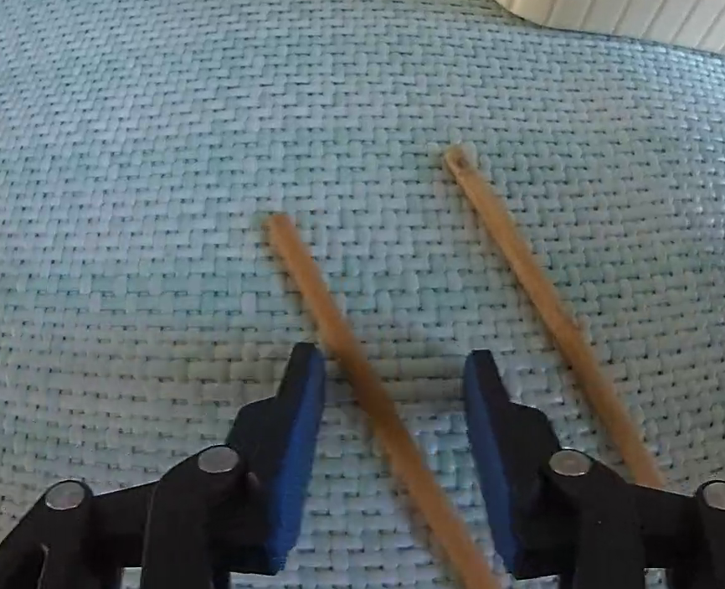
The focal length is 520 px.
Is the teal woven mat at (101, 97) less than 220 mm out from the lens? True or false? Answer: True
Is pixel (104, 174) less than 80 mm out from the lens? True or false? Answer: False
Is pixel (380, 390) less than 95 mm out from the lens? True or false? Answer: False
